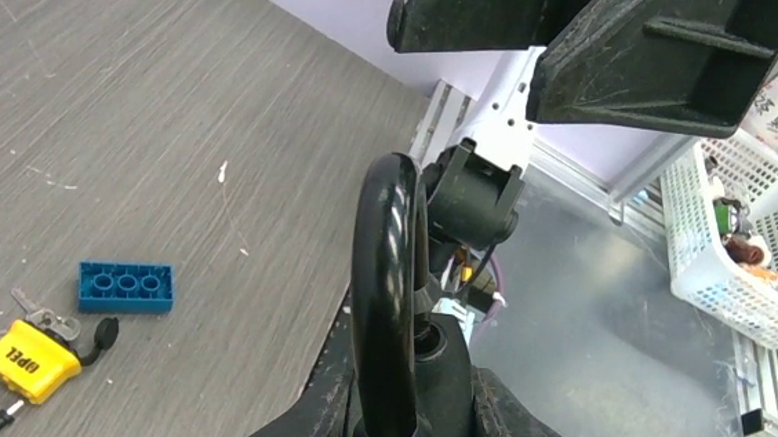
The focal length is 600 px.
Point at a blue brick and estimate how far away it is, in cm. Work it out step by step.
Pixel: (119, 288)
Endpoints: (125, 311), (126, 263)
Apparent size = √((126 − 125)² + (311 − 263)²) = 48 px
Physical size ≈ 3.7 cm
Distance = focal length × physical size ÷ apparent size = 600 × 3.7 ÷ 48 = 46.2 cm
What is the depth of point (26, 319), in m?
0.409
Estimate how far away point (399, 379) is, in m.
0.089
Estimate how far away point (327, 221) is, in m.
0.587
